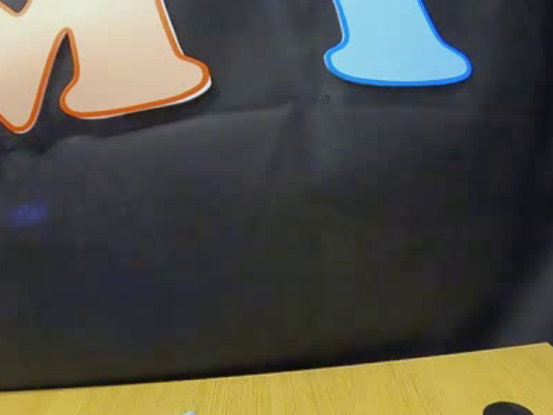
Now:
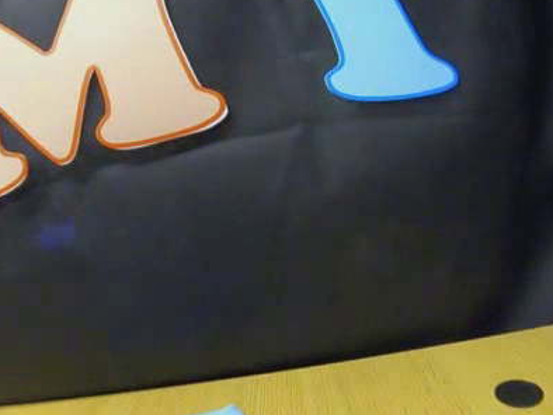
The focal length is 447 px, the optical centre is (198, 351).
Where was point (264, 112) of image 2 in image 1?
[252, 88]
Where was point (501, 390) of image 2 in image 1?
[489, 412]
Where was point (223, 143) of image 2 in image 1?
[203, 118]
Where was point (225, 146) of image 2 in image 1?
[205, 121]
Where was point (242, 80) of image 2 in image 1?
[232, 53]
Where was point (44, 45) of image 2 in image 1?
[16, 6]
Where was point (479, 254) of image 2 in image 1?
[473, 260]
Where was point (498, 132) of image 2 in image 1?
[507, 132]
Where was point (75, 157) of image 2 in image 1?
[34, 126]
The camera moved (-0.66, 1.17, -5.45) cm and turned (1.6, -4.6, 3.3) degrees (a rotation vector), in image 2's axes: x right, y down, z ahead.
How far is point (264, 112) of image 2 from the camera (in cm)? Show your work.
Match in image 1: (252, 88)
Lens distortion: too large to triangulate
Estimated depth ≈ 40.9 cm
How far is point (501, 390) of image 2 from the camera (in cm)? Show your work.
Match in image 1: (489, 412)
Lens distortion: too large to triangulate
Estimated depth ≈ 39.2 cm
